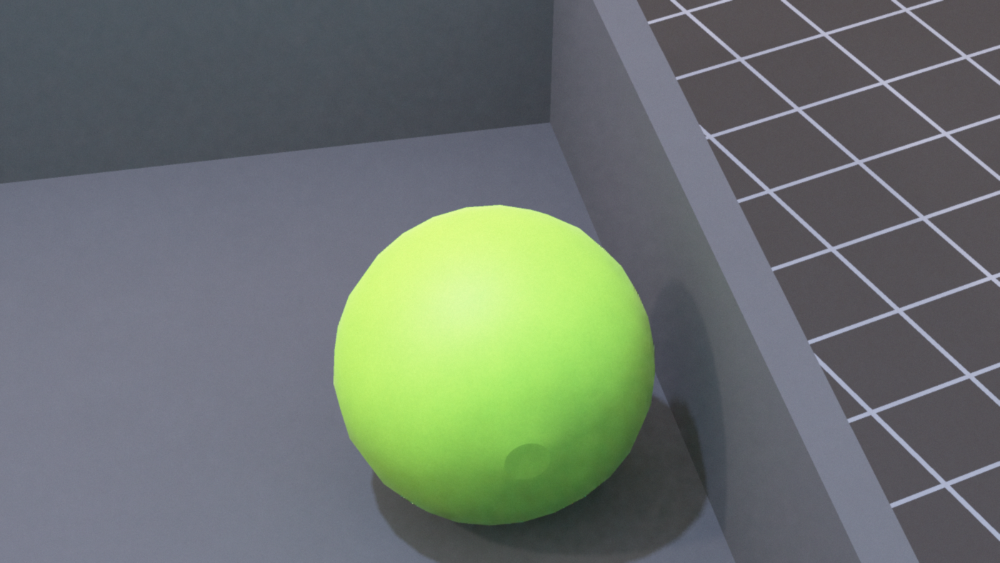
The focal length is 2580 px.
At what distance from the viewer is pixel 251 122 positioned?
79.6cm

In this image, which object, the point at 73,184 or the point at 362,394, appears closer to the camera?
the point at 362,394

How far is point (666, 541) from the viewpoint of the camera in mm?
667

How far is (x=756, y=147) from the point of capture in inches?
32.15

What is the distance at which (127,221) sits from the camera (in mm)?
775

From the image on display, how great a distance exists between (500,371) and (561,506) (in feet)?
0.163

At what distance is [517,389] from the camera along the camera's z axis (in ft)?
2.035

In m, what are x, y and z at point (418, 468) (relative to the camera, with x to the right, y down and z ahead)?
(-0.020, 0.046, 0.633)

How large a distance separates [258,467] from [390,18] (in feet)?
0.540

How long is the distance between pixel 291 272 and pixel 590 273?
146 millimetres

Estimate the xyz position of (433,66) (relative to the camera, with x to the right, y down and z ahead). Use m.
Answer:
(-0.020, -0.067, 0.798)

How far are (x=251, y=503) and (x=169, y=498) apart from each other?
2.2 cm

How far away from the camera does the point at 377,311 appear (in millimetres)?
633

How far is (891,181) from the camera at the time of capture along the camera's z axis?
0.803 meters

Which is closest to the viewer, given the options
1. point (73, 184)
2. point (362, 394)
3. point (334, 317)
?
point (362, 394)

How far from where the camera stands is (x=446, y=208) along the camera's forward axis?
0.783 metres

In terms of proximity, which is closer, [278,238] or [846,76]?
[278,238]

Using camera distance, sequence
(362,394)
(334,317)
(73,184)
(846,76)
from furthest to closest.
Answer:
(846,76) > (73,184) > (334,317) > (362,394)

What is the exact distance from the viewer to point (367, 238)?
0.770m

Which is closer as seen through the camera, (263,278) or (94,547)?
(94,547)

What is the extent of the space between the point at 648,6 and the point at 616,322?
27.1 centimetres

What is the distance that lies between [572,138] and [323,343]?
0.112 meters

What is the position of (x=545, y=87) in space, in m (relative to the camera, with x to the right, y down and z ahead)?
(0.014, -0.061, 0.812)
